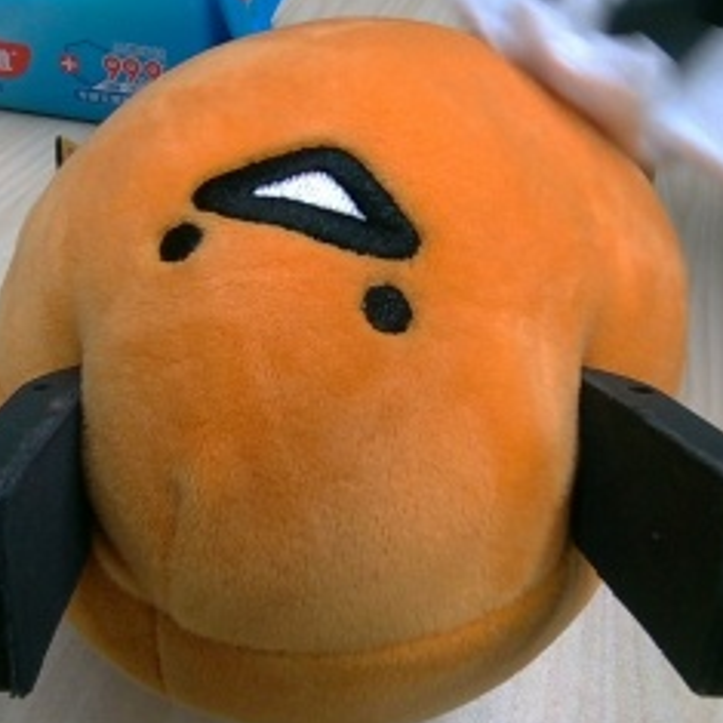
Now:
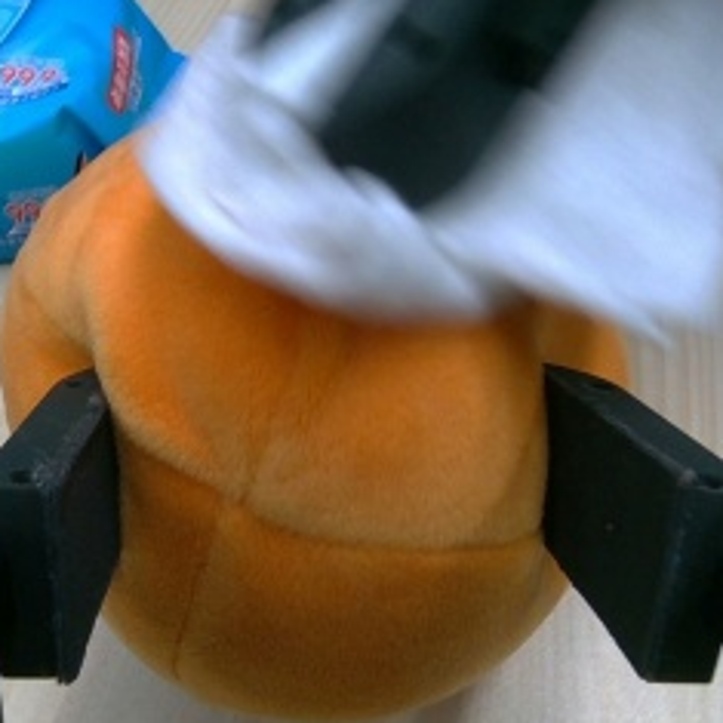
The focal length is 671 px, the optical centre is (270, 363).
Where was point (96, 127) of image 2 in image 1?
[225, 2]
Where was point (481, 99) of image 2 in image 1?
on the gripper
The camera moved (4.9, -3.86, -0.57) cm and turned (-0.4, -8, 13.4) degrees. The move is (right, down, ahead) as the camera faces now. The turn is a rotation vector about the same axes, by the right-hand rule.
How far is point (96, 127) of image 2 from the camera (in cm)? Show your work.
Match in image 1: (225, 2)
Lens distortion: small
With the camera's turn undone = (225, 2) rotated by (0.4, 8, -13.4) degrees = (235, 8)
Shift in x = 235 − 96 = 139 px
Pixels from centre = 235 − 270 = -35 px
Depth = (focal length × move right − pixels from centre × move ahead) ÷ shift = (671 × 4.9 − (-35) × (-0.57)) ÷ 139 = (3287.9 − 19.95) ÷ 139 = 3267.95 ÷ 139 = 23.5 cm
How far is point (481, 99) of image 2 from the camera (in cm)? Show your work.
Match in image 1: it moves with the camera, so can't triangulate
Depth ≈ 6.8 cm
